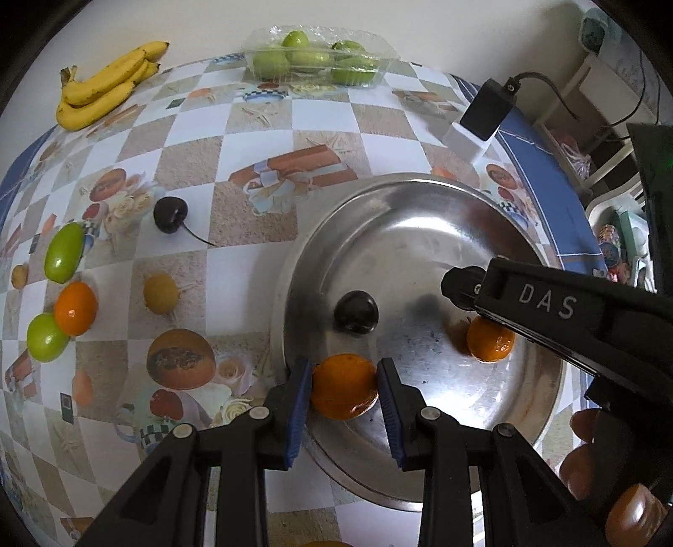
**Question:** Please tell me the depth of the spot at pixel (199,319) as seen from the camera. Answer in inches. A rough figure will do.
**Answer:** Looks like 6 inches.

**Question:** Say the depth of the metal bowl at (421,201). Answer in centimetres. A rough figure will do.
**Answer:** The metal bowl at (421,201) sits about 19 centimetres away.

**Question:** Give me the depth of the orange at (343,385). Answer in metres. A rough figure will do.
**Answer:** Close to 0.11 metres.

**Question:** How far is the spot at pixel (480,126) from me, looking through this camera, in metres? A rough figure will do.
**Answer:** Estimated at 0.21 metres.

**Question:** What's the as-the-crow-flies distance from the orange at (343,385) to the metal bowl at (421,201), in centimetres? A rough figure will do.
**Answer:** My estimate is 15 centimetres.

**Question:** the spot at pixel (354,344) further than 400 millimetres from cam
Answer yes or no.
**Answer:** No.

